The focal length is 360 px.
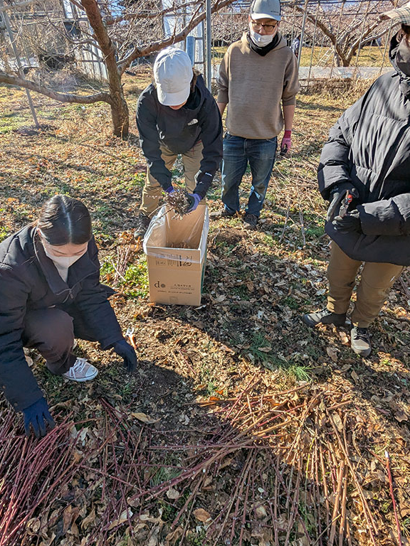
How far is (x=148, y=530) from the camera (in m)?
1.83

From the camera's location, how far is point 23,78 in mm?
5221

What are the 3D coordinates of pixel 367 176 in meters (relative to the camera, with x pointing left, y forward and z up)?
(-0.92, 2.08, 0.55)

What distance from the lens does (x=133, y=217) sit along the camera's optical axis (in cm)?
428

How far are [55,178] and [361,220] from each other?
4.60 m

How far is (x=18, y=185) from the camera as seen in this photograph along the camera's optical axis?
4.99 m

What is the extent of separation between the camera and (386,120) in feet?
6.28

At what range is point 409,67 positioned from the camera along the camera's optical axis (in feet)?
5.69

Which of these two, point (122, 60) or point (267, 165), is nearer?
point (267, 165)

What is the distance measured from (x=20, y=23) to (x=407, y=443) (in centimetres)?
992

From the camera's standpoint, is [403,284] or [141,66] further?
[141,66]

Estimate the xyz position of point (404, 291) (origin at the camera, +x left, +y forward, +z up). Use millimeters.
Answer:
(-1731, 3250, -157)

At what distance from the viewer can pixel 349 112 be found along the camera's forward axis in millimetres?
2231

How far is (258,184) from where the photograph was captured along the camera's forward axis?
12.1 feet

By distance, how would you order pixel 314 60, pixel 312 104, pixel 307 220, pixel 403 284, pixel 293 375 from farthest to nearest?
pixel 314 60, pixel 312 104, pixel 307 220, pixel 403 284, pixel 293 375

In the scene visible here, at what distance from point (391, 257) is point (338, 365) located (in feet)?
2.98

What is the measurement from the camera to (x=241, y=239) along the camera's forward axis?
3.82 metres

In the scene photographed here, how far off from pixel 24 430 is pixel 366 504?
6.15ft

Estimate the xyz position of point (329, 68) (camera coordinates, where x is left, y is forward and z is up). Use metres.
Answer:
(-3.59, 10.32, 5.92)

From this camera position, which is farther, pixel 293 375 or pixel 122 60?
pixel 122 60

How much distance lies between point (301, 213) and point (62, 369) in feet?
9.89

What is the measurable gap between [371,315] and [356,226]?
764 mm

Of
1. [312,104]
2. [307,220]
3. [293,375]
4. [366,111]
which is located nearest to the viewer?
[366,111]
